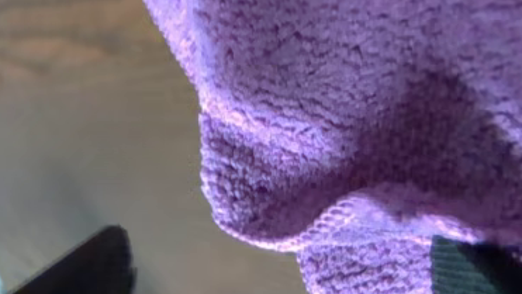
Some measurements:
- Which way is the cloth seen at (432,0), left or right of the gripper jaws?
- The cloth seen at (432,0)? right.
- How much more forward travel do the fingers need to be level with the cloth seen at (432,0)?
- Roughly 0.8 centimetres ahead of the tips.
